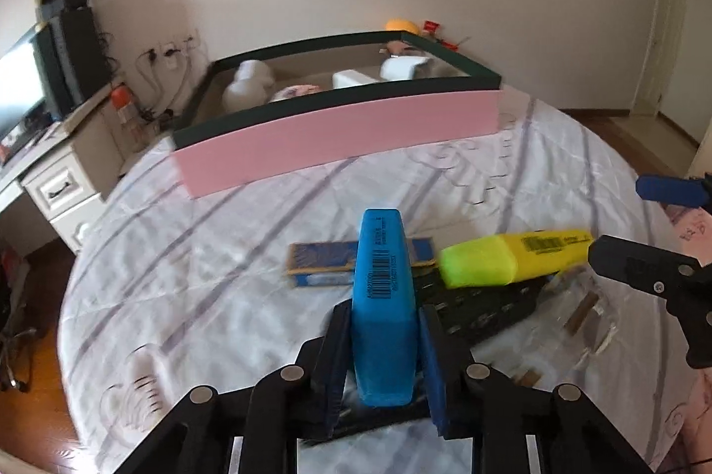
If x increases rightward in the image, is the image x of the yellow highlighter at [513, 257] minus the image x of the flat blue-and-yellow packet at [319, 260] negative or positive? positive
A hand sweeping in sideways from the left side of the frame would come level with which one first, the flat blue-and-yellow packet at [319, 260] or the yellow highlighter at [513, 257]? the flat blue-and-yellow packet
